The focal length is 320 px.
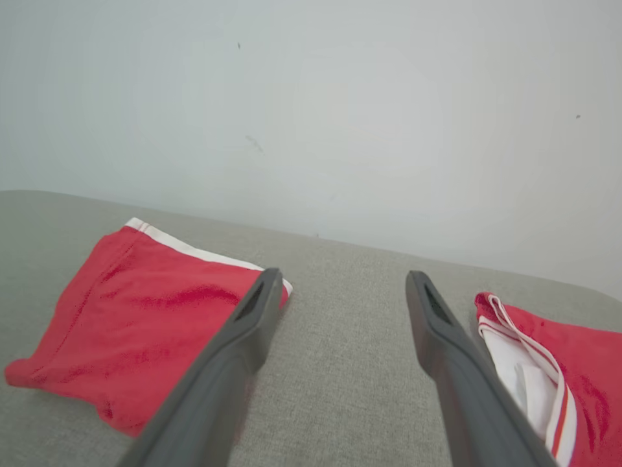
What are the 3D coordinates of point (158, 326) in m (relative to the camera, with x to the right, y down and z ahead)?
(-0.106, 0.065, 0.236)

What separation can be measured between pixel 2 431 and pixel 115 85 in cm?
63.1

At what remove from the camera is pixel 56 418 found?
21.9 centimetres

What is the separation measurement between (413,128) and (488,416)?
518mm

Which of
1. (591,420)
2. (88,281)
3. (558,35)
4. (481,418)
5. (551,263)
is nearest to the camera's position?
(481,418)

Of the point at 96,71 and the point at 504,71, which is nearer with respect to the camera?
the point at 504,71

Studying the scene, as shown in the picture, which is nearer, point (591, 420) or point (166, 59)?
point (591, 420)

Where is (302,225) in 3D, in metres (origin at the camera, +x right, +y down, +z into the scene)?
(-0.016, -0.017, 0.660)

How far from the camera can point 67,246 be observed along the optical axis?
1.337 ft

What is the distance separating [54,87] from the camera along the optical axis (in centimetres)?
70.3

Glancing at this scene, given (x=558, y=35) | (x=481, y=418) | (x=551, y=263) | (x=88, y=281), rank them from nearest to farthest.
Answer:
(x=481, y=418)
(x=88, y=281)
(x=558, y=35)
(x=551, y=263)

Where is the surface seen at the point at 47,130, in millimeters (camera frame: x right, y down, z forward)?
(-592, -233, 765)

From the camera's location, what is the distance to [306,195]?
629mm

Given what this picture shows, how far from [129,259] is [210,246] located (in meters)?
0.130

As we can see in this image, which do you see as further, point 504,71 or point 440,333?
point 504,71

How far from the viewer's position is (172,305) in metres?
0.251

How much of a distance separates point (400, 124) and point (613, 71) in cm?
30.6

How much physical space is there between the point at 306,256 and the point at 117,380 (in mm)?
222

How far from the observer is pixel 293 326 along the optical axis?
278 millimetres

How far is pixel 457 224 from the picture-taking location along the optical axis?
1.842ft

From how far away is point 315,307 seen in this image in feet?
0.991

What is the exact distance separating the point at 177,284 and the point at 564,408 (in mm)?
280

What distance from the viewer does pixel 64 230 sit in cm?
45.6
